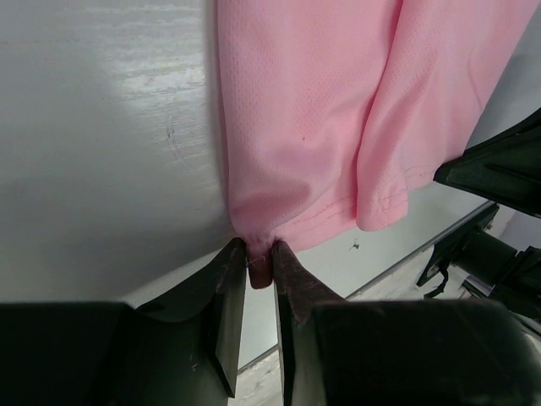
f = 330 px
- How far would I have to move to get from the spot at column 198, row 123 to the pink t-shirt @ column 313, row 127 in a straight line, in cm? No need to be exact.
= 5
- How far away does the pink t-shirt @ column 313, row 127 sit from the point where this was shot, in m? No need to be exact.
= 0.14
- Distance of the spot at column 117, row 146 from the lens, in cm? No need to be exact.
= 10
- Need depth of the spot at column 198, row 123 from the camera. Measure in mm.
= 110
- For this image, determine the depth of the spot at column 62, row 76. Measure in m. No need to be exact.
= 0.08
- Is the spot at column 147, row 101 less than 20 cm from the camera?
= yes
